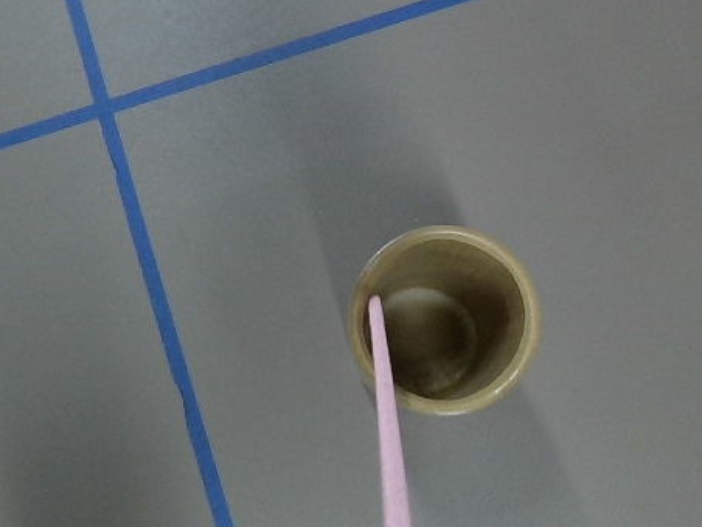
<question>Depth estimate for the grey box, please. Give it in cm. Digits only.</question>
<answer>no grey box in view</answer>
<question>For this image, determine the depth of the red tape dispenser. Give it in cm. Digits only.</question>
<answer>not in this picture</answer>
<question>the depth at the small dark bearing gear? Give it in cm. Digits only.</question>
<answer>small dark bearing gear not visible</answer>
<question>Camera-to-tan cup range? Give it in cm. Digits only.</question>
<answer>41.2</answer>
